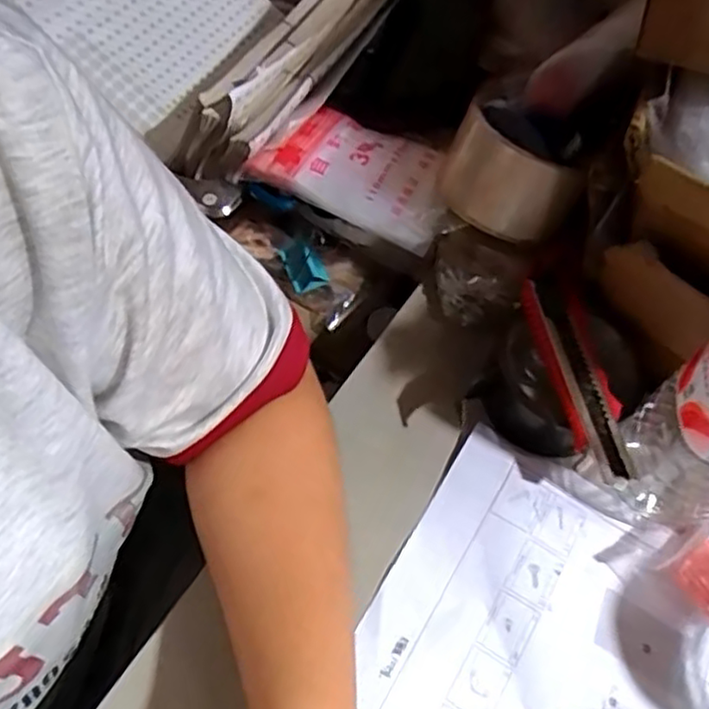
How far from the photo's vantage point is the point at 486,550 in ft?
1.304

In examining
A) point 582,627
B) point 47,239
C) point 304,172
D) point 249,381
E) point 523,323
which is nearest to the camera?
point 47,239

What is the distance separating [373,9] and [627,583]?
45.2cm

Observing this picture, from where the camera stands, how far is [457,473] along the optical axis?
41.9 cm

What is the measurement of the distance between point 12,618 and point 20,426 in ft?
0.298

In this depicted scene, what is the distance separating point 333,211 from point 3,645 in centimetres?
32.5

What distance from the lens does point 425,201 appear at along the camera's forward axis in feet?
1.515

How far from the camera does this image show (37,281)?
0.233m

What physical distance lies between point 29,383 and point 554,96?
357mm

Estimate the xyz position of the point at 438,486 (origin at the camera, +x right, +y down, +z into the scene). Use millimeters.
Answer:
(51, 79, 415)

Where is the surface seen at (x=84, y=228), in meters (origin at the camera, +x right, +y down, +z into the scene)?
(-0.088, -0.041, 0.223)

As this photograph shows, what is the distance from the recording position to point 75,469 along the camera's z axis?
0.273 meters

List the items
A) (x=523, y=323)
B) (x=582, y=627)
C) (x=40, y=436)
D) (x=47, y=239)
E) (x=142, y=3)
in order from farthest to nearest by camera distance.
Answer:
(x=142, y=3)
(x=523, y=323)
(x=582, y=627)
(x=40, y=436)
(x=47, y=239)

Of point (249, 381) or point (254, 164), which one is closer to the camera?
point (249, 381)

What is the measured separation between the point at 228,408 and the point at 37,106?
0.162 m

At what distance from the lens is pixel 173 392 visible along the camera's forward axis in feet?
1.022

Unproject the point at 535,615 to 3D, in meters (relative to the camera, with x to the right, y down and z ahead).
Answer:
(0.101, 0.145, 0.382)

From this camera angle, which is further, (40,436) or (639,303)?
(639,303)

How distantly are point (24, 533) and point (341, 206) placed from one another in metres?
0.295

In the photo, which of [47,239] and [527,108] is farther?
[527,108]

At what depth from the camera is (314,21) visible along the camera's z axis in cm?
56.0

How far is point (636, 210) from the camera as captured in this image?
367mm

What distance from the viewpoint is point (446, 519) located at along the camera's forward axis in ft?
1.332
